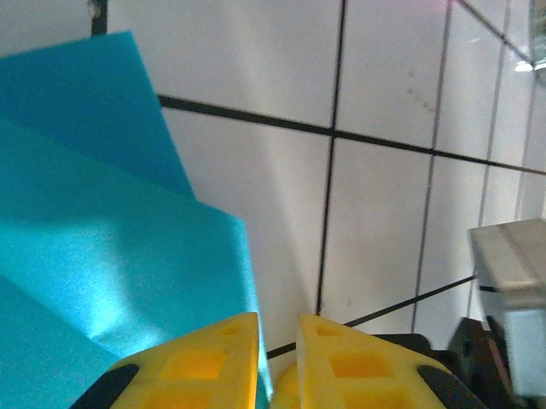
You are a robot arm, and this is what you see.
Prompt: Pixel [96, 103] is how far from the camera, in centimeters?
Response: 9.2

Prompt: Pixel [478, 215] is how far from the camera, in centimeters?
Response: 28.4

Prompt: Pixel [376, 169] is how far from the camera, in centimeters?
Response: 18.2

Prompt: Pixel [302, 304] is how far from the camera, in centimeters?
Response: 15.8

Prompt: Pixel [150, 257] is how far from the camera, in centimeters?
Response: 10.3

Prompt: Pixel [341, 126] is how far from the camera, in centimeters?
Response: 16.0

